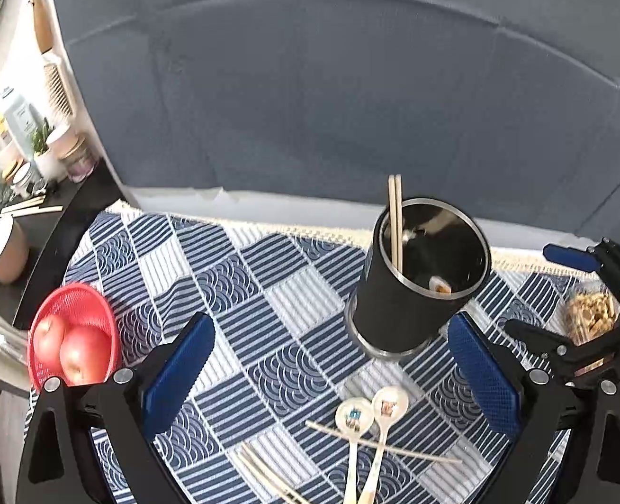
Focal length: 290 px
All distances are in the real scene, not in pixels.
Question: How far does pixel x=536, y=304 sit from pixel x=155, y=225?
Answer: About 0.611 m.

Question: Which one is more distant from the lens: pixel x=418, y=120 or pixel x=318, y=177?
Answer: Pixel x=318, y=177.

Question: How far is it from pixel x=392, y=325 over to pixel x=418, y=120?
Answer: About 0.235 m.

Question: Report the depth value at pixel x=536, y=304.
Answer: About 0.345 m.

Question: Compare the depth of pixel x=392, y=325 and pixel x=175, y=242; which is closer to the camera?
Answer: Pixel x=392, y=325.

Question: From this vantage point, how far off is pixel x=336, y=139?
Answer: About 0.351 m.

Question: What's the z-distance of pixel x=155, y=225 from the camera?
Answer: About 0.418 m.

